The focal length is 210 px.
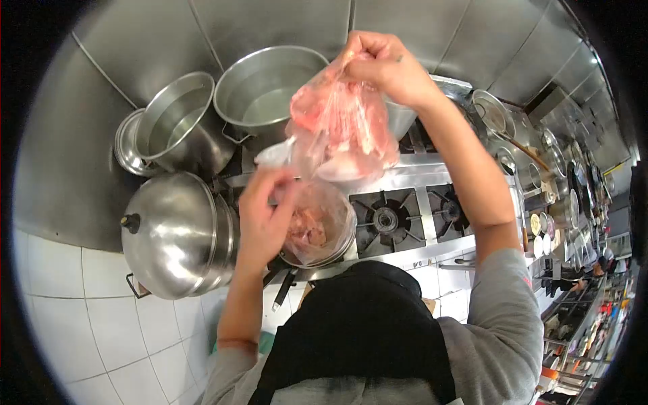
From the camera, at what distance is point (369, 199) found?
850 millimetres

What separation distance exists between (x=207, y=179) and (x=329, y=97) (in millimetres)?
659

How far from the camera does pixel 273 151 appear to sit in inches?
12.06

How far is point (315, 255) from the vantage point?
63.6cm

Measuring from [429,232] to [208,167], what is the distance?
939 millimetres

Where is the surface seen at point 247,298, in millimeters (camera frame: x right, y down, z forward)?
(-128, 136, 293)

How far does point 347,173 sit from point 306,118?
105 mm

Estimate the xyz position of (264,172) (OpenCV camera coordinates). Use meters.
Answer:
(-0.088, -0.056, 0.273)

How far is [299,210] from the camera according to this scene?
2.115ft

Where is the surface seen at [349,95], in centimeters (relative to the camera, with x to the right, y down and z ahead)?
(2.7, -14.7, 22.8)

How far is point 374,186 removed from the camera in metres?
0.857

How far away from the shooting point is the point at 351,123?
10.07 inches

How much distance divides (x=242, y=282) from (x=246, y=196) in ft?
0.435

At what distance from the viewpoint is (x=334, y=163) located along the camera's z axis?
314 millimetres

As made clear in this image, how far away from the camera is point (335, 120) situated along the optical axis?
0.838 feet

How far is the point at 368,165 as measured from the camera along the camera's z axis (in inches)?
11.65
